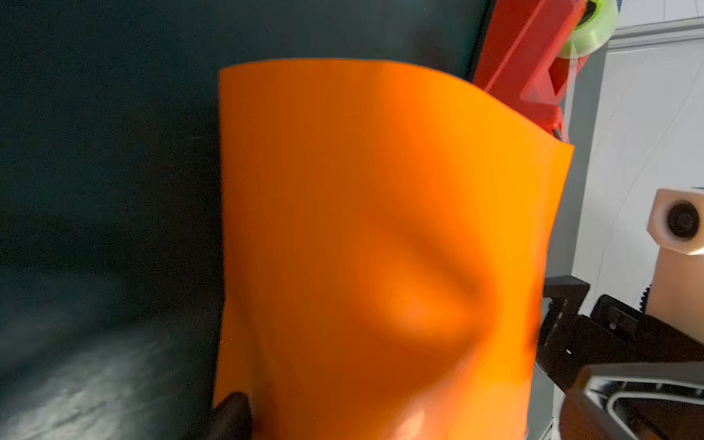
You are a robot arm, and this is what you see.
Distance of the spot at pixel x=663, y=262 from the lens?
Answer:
Around 17.2 cm.
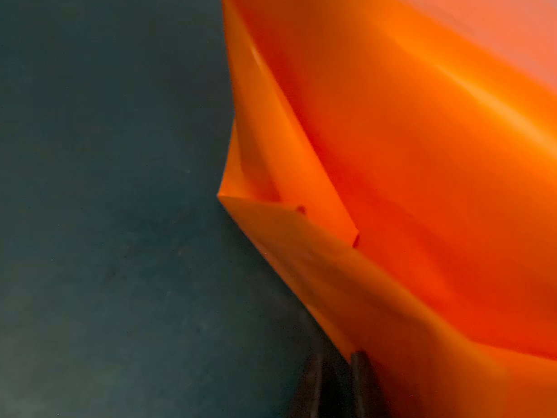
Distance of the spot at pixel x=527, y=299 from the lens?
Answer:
Around 6.1 cm.
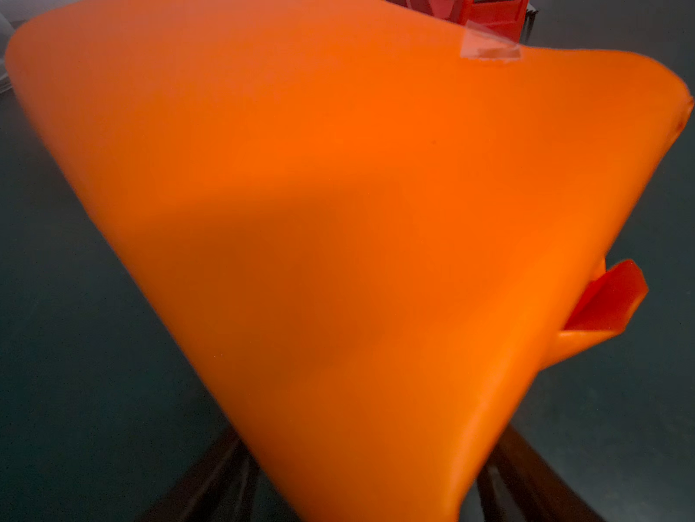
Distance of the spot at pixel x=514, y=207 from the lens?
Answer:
Around 6.0 cm.
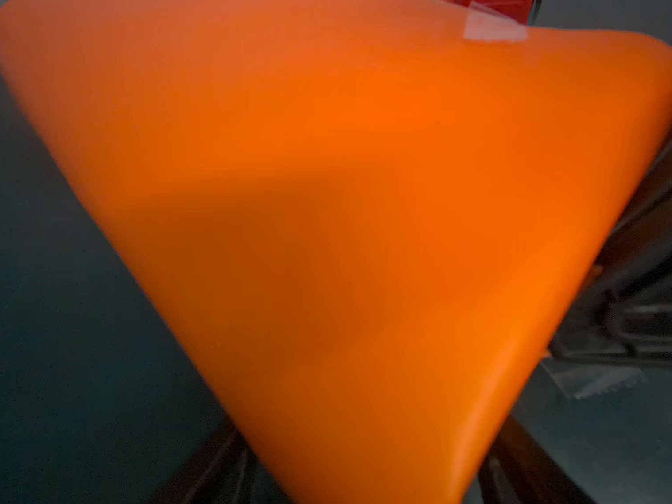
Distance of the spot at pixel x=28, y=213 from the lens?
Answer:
Around 17.7 cm.
